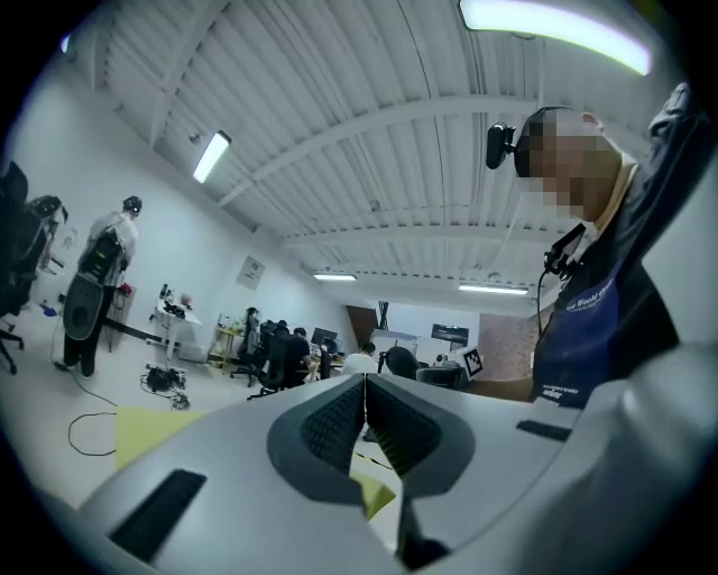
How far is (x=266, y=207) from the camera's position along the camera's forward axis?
2.678 metres

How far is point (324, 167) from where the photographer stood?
1.754m

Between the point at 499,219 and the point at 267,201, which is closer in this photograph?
the point at 499,219

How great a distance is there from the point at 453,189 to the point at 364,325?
200.90 inches

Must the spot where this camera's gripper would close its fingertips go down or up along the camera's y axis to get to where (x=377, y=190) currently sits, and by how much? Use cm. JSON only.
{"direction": "up", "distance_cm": 130.1}

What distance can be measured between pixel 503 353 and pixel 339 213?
215.97 inches

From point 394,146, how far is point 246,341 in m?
3.411

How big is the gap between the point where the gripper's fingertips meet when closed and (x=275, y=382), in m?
2.320

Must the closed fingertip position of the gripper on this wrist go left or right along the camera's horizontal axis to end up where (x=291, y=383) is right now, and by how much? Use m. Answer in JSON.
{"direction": "left", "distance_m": 0.957}

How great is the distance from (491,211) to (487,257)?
100.3 centimetres

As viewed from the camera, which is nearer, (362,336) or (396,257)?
(396,257)

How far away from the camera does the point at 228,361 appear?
2552 millimetres

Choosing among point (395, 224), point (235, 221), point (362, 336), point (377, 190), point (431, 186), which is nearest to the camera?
point (431, 186)

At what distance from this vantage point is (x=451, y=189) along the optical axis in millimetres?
1597

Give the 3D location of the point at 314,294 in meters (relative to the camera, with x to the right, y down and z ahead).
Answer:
(-1.417, 0.111, 4.860)

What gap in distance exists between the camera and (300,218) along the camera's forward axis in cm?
280.9

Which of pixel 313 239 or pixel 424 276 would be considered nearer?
pixel 313 239

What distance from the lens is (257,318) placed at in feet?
9.003

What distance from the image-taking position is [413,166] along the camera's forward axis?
4.910 ft

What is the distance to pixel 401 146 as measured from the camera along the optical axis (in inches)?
52.22

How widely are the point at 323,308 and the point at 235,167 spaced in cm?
413.2

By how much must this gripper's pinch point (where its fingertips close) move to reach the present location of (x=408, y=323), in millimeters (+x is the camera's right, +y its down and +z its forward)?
(1820, 1261, 6452)

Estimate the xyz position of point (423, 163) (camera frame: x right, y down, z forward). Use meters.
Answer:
(0.612, -1.294, 1.427)

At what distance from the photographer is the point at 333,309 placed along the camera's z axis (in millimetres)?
5527

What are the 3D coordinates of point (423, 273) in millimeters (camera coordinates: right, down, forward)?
(1302, -379, 3524)

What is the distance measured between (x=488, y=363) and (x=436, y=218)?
5247 mm

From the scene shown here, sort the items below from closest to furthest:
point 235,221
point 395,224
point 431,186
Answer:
point 431,186
point 395,224
point 235,221
